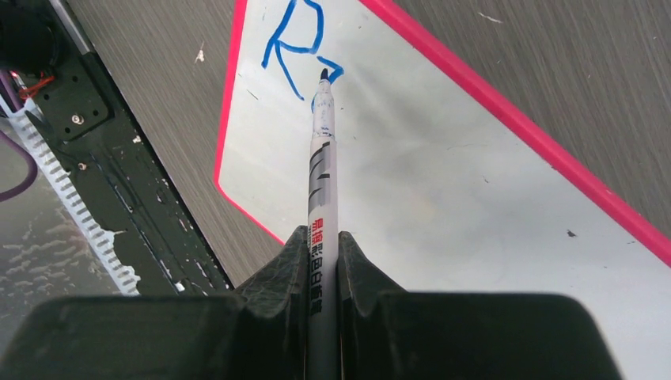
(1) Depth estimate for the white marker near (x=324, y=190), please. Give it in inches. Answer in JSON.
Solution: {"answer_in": 4.6}
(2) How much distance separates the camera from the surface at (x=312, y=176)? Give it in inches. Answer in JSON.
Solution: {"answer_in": 4.7}
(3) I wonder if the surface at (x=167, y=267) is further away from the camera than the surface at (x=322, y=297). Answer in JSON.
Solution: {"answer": true}
